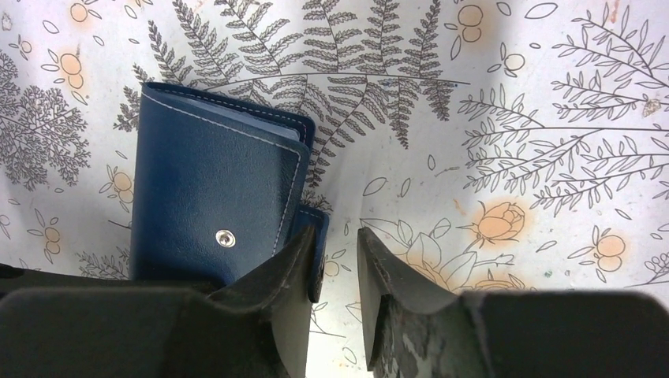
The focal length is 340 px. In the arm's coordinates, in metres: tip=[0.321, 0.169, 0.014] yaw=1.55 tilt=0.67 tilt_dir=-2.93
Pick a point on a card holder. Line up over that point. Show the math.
Card holder: pixel (224, 147)
Where the gripper would land: (340, 227)
Offset right in the picture ≈ -0.041 m
Offset up in the picture ≈ 0.039 m
Picture right, in the arm's axes = (cos(yaw), sin(yaw)) = (cos(1.55), sin(1.55)) = (0.021, 1.000)
Picture up, in the arm's axes = (-sin(yaw), cos(yaw)) = (-1.000, 0.021)
Move = offset right × picture right + offset up × picture up = -0.041 × (0.021, 1.000) + 0.039 × (-1.000, 0.021) = (-0.040, -0.040) m
Goal = tip + move = (0.321, 0.169) + (-0.040, -0.040) = (0.281, 0.129) m
Length of the move = √((-0.040)² + (-0.040)²) = 0.057 m
Lined up already (within 0.02 m)? 0.057 ≥ 0.02, so no
